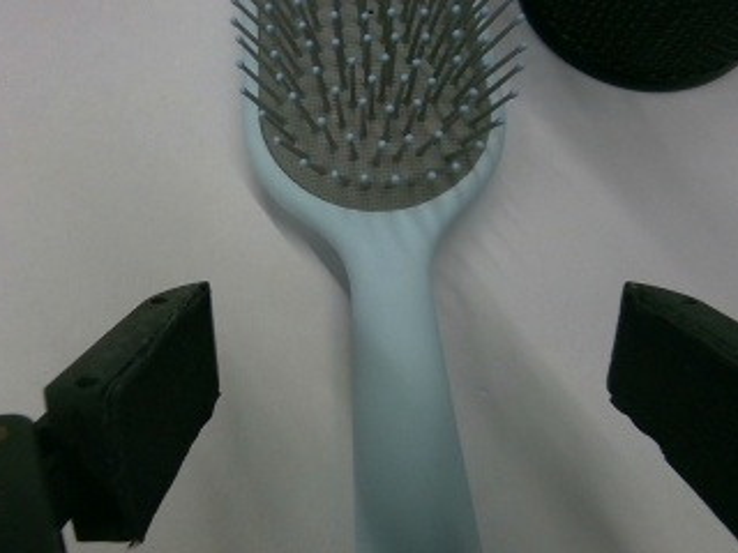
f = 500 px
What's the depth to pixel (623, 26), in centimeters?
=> Approx. 13.9 centimeters.
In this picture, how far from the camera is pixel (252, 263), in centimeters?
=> Approx. 14.0 centimeters.
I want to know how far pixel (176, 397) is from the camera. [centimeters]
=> Approx. 7.9 centimeters.
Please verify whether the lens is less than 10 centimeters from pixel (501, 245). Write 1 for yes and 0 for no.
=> 0
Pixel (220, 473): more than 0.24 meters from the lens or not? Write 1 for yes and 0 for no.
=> 0
